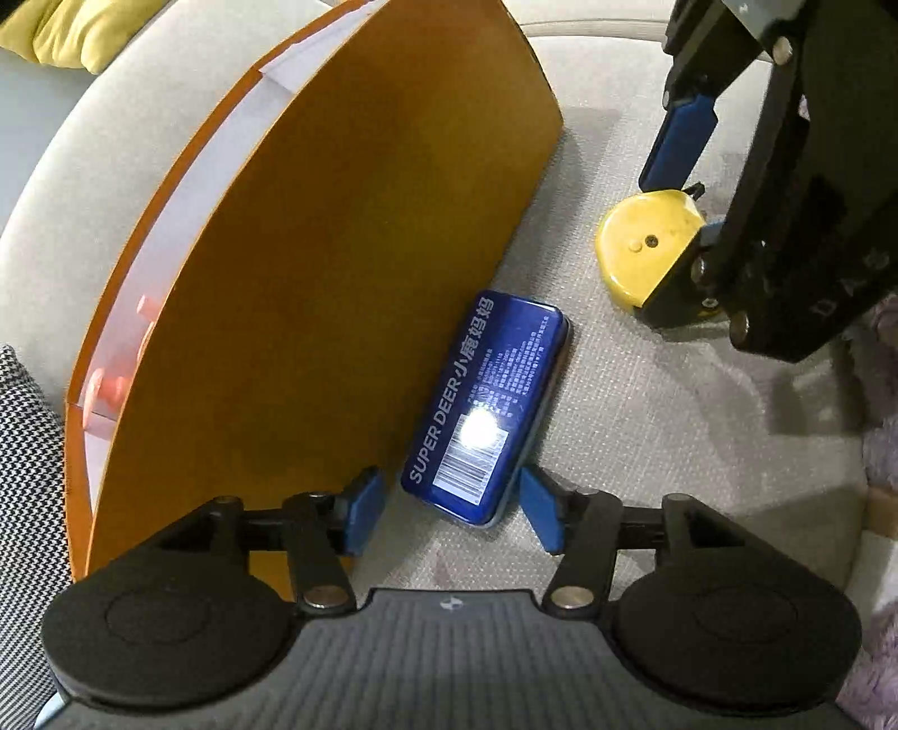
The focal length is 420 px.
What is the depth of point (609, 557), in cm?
7.0
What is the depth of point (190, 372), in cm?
8.9
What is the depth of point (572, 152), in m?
0.178
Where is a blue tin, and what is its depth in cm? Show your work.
Pixel: (488, 405)
Endpoints: (445, 512), (532, 300)
Apparent span = √((532 − 445)² + (512 − 300)²) = 229 px
Physical span ≈ 8.2 cm
Depth = focal length × physical span / apparent span = 420 × 8.2 / 229 = 15.0 cm
